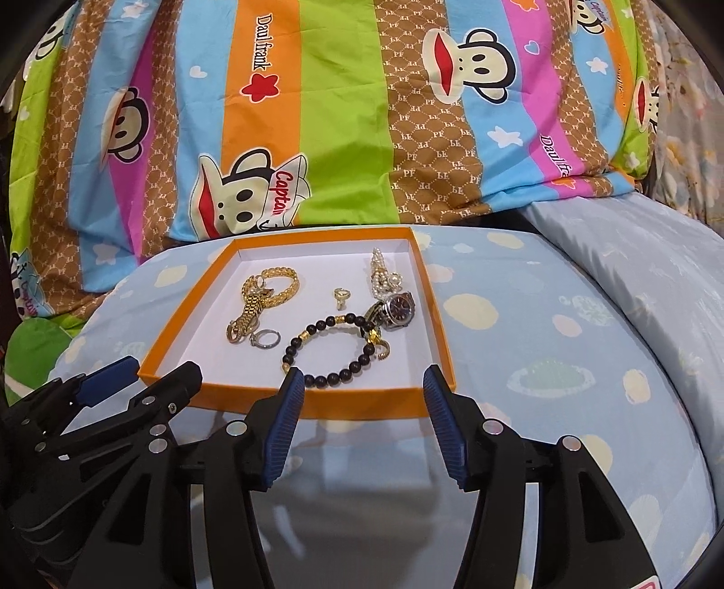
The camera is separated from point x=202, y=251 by 35.8 centimetres.
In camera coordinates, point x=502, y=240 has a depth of 33.5 centimetres.
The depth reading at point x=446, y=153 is 39.2 centimetres.
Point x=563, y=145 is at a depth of 39.0 centimetres.
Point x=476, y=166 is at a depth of 36.4 centimetres.
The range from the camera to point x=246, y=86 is 34.4 centimetres.
